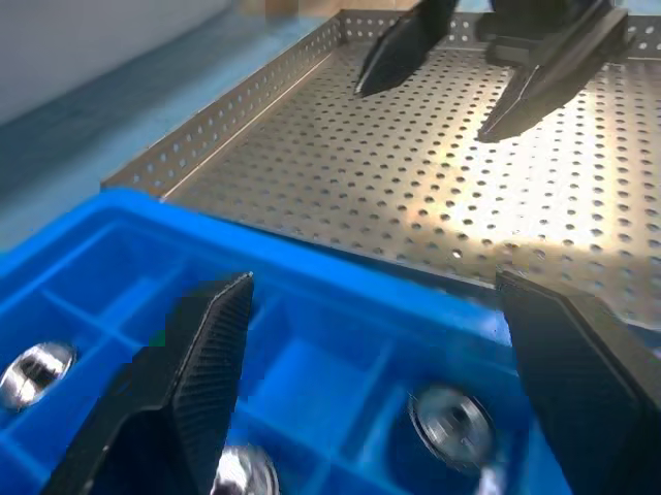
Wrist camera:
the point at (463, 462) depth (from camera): 0.136 meters
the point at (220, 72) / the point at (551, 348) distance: 0.521 meters
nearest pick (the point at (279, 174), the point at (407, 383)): the point at (407, 383)
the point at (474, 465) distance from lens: 0.136 meters
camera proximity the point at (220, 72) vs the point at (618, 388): the point at (618, 388)
